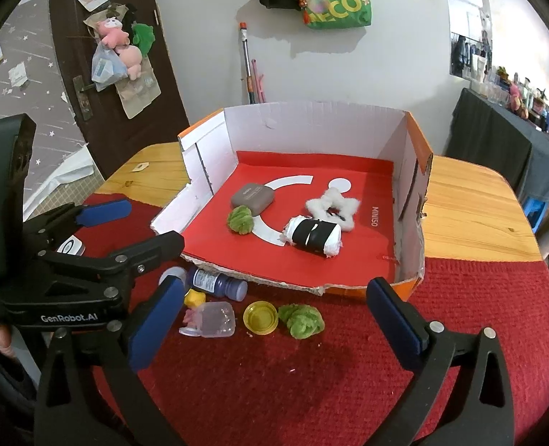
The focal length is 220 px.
[request] Depth reading at the spot at (178, 145), in cm?
[reply] 53.4
[request] What's the distance from my viewpoint to the spot at (214, 348), in cm?
[reply] 17.5
[request] If you measured straight from the spot at (298, 382) to the spot at (214, 348) with a ruler, what would you get, in cm?
[reply] 8.0
[request] For this photo, is the spot at (106, 159) or the spot at (380, 331) closer to the camera?
[reply] spot at (380, 331)
[request] Length of the straight line joining the spot at (123, 276) and the spot at (178, 145), in cm?
[reply] 53.8
